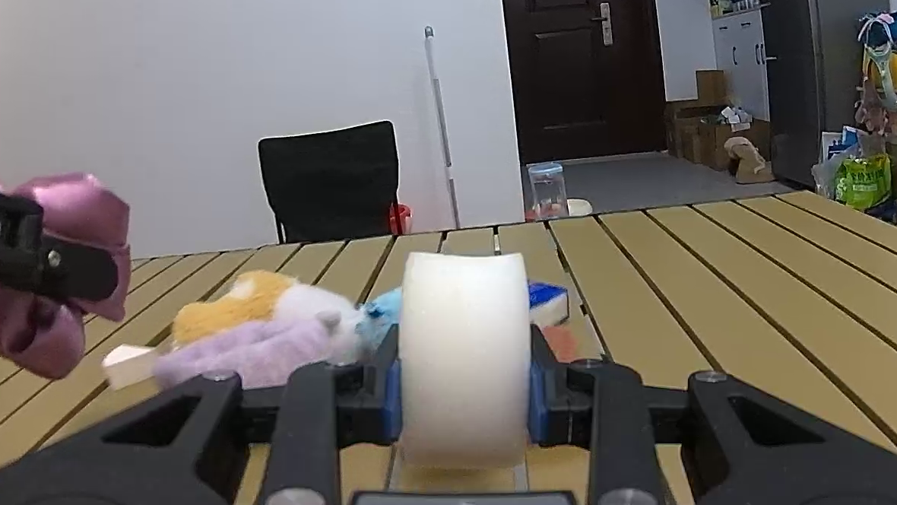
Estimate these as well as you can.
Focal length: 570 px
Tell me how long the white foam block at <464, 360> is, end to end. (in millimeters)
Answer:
48 mm
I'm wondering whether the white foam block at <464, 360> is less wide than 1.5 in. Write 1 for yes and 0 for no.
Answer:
1
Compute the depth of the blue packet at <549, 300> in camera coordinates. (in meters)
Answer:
0.370 m
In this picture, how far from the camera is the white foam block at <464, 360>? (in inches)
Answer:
4.4 in
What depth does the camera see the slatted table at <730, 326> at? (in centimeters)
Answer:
33.4 cm
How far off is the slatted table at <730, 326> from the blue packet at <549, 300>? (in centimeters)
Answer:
12.3 cm
